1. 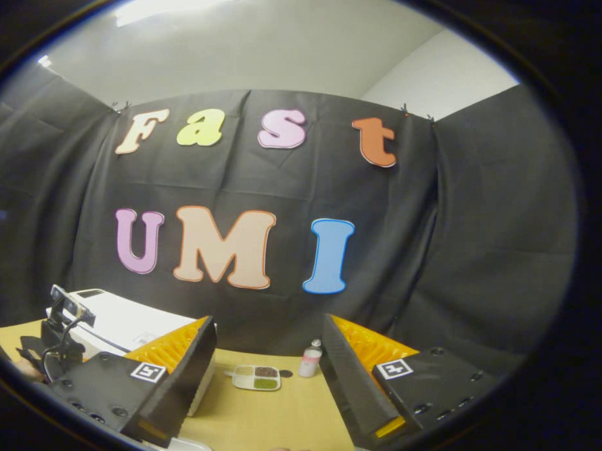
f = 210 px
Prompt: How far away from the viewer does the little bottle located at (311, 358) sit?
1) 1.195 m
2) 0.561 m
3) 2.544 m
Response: 2

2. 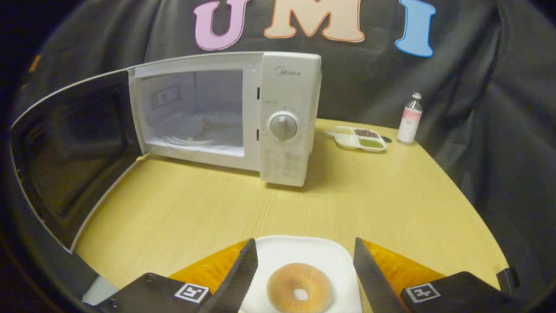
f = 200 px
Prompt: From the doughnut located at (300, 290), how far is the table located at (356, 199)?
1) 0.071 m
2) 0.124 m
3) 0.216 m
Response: 3

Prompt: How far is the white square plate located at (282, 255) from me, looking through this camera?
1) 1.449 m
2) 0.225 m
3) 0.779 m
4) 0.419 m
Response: 2

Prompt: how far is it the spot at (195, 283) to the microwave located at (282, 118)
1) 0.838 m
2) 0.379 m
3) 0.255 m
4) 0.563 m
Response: 3

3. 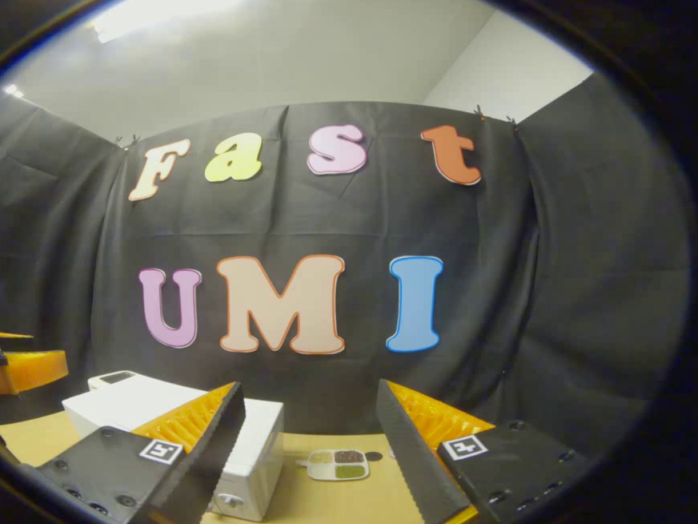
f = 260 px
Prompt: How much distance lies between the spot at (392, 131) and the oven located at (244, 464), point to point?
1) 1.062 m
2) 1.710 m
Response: 1

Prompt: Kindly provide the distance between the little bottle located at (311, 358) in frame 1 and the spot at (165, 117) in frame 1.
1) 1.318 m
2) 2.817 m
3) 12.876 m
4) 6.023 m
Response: 1

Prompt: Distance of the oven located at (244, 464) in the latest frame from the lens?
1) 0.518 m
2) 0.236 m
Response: 2

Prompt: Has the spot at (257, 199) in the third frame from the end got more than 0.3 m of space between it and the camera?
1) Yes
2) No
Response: 1

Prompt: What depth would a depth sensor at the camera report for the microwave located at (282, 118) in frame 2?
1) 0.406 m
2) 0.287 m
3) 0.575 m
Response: 2

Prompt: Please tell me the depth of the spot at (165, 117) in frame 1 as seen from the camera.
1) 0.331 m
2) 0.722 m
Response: 2

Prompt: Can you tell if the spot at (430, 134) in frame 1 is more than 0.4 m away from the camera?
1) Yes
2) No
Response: 1

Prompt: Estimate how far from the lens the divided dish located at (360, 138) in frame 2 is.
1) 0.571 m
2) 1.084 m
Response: 1

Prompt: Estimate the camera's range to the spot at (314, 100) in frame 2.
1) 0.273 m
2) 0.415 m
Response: 1

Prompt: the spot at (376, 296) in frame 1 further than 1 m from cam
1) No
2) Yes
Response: 1

